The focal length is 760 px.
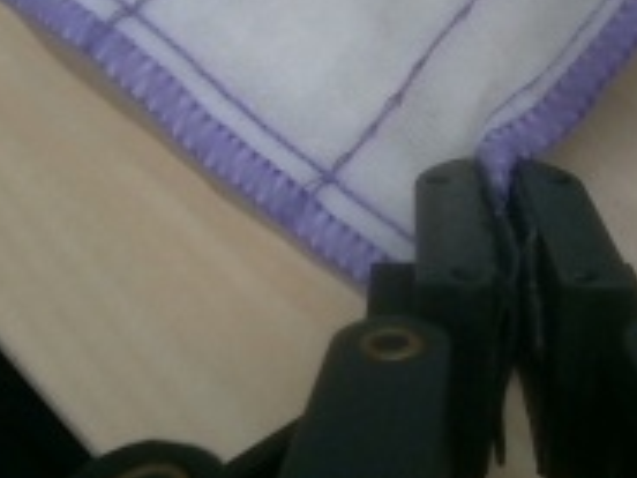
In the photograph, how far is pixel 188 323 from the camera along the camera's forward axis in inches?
4.81

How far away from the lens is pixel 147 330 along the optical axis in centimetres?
12.3

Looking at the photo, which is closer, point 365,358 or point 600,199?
point 365,358

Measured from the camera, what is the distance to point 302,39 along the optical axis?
0.424 ft

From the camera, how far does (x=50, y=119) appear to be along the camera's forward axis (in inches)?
5.29

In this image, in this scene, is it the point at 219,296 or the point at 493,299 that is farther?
the point at 219,296

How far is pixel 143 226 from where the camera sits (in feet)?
0.417

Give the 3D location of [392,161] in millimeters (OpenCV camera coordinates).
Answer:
(11, -11, 104)

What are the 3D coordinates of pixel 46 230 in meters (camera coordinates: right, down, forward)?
(-0.043, -0.002, 0.130)

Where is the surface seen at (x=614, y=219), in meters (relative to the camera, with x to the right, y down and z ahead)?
(0.047, -0.003, 0.114)

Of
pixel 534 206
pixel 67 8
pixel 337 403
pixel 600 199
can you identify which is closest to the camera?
pixel 337 403

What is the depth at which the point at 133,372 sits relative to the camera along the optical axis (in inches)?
4.79

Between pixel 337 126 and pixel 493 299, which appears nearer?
pixel 493 299

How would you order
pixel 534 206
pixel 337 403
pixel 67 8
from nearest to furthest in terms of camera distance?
pixel 337 403, pixel 534 206, pixel 67 8

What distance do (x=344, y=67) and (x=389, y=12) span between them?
0.013 m

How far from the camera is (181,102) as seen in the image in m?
0.130

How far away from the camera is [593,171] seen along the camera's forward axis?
0.372 ft

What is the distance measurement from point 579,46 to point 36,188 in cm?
9.1

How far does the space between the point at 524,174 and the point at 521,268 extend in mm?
13

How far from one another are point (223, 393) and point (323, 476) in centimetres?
6.5

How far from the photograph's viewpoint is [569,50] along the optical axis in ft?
0.311

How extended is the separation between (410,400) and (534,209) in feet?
0.107

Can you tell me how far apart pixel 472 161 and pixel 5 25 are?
91 mm
